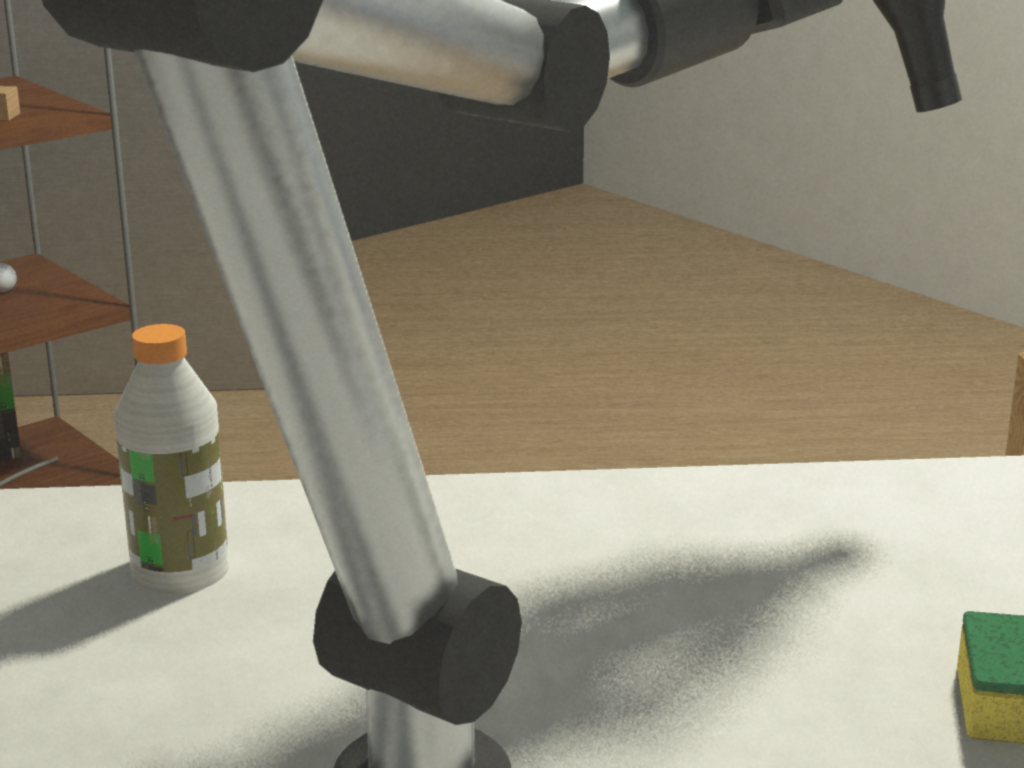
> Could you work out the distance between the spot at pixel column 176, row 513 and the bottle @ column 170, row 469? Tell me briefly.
Around 0.1 ft, point to point.
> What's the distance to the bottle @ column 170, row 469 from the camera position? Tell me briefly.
I'd estimate 3.2 ft.
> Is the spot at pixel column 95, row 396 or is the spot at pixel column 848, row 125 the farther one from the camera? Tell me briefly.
The spot at pixel column 848, row 125 is more distant.
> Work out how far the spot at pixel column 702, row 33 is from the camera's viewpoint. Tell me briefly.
Its depth is about 3.0 ft.
